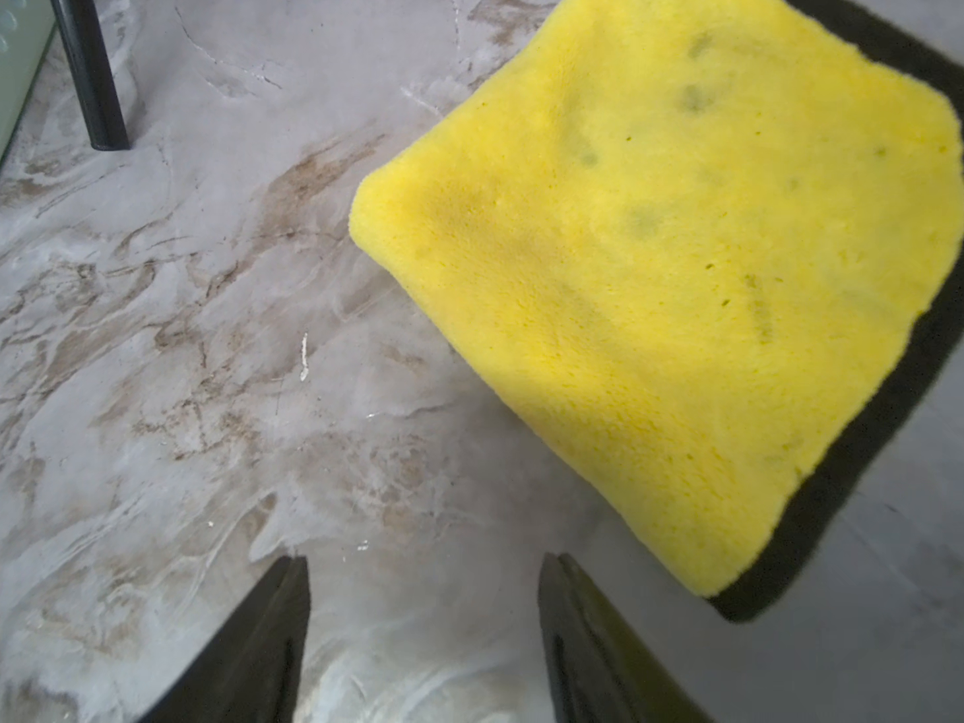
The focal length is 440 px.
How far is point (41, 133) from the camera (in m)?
0.24
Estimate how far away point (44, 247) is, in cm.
21.9
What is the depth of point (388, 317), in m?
0.17
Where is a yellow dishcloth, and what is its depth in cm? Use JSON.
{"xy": [658, 259], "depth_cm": 13.4}
